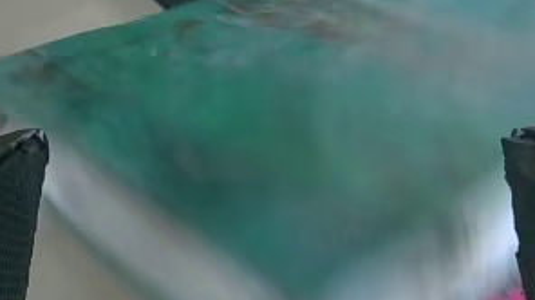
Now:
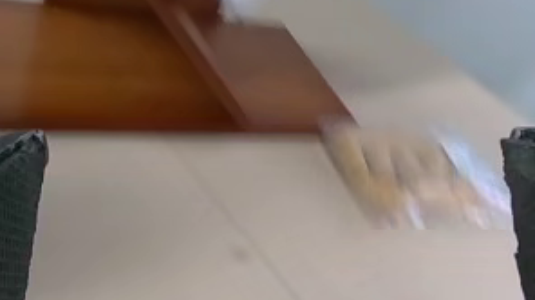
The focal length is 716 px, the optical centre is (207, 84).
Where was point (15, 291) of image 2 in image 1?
on the gripper
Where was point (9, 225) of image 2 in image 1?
on the gripper
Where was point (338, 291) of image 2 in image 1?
out of view
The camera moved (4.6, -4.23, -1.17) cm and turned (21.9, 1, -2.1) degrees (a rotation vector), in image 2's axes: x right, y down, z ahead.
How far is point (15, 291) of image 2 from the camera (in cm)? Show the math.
Same point in image 1: it moves with the camera, so can't triangulate
Estimated depth: about 9.2 cm
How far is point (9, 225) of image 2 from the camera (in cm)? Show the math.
Same point in image 1: it moves with the camera, so can't triangulate
Estimated depth: about 9.0 cm
